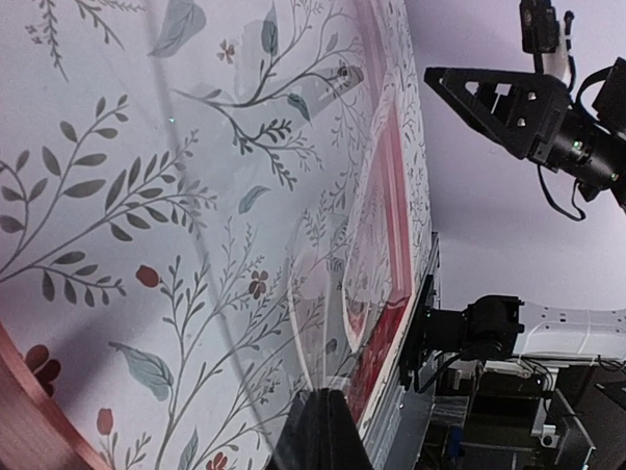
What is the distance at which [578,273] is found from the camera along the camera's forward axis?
55.5cm

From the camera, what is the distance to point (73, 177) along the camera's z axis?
0.079 metres

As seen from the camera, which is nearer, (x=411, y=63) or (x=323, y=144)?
(x=323, y=144)

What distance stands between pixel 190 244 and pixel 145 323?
0.107ft

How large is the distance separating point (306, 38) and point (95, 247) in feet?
0.535

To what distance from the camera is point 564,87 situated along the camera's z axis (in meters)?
0.191

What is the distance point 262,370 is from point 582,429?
31.26 inches

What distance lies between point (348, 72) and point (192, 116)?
163mm

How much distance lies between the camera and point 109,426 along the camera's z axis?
0.287ft

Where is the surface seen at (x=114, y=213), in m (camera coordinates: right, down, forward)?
(-0.058, -0.006, 0.093)

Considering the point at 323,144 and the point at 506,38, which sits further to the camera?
the point at 506,38

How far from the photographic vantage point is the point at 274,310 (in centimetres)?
17.0

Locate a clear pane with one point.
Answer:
(351, 261)

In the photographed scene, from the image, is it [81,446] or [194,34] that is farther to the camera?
[194,34]

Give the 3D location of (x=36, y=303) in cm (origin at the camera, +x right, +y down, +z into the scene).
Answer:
(-7.0, 1.8, 7.0)

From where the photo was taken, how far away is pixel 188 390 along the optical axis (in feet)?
0.391

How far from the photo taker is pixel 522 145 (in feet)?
0.702

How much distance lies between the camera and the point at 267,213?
164 millimetres
